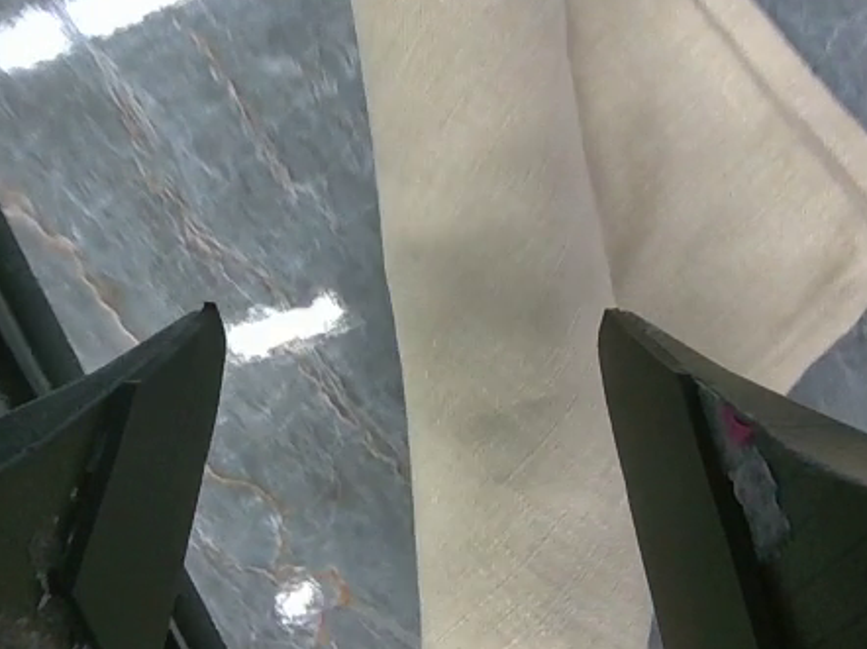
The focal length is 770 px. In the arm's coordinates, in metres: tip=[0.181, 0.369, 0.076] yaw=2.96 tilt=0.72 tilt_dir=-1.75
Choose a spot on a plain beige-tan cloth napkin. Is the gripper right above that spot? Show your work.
Plain beige-tan cloth napkin: pixel (601, 132)
Going straight down, the gripper lands at: (411, 299)
Gap right in the image ≈ 0.050 m
Gap up in the image ≈ 0.037 m
Image right, in the arm's axes = (cos(yaw), sin(yaw)) = (cos(2.96), sin(2.96)) = (-0.984, 0.181)
Image up, in the arm's axes = (-sin(yaw), cos(yaw)) = (-0.181, -0.984)
Move = gap right · image right + gap up · image up = 0.050 · (-0.984, 0.181) + 0.037 · (-0.181, -0.984) = (-0.056, -0.027) m
Goal = tip + move = (0.181, 0.369) + (-0.056, -0.027) = (0.125, 0.342) m
Length of the move = √((-0.056)² + (-0.027)²) = 0.062 m
Lined up (within 0.02 m)? 0.062 ≥ 0.02, so no
